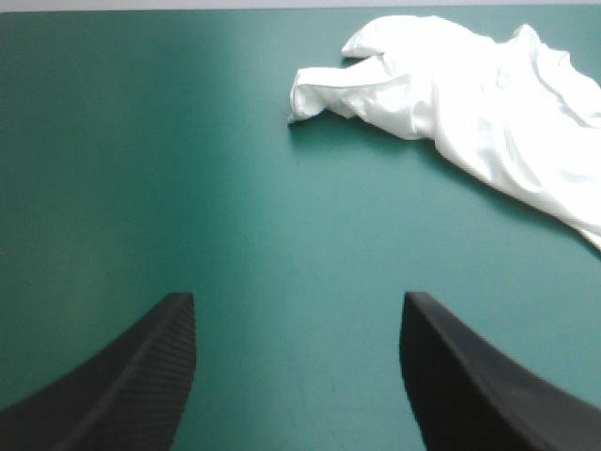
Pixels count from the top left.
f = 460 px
is the spot at pixel (x=290, y=369) behind the spot at pixel (x=534, y=169) depth-wise
Format: JSON -> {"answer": false}
So which is further, the T-shirt at (x=470, y=104) or the spot at pixel (x=397, y=332)? Format: JSON -> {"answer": "T-shirt at (x=470, y=104)"}
Of the spot at pixel (x=250, y=50) and the spot at pixel (x=16, y=286), which has the smaller depth? Format: JSON -> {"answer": "spot at pixel (x=16, y=286)"}
Could you work out the distance between the T-shirt at (x=470, y=104) and the spot at pixel (x=534, y=169) in metres? Format: JSON -> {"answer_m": 0.096}
Less than 0.1 m between the lens and the spot at pixel (x=85, y=375)? Format: JSON -> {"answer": true}
camera to the spot at pixel (x=530, y=54) distance pls
Answer in metres. Format: JSON -> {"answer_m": 0.550}
Based on this photo, what's the distance between the spot at pixel (x=290, y=369) and the spot at pixel (x=16, y=286) in metres? Format: JSON -> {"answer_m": 0.219}
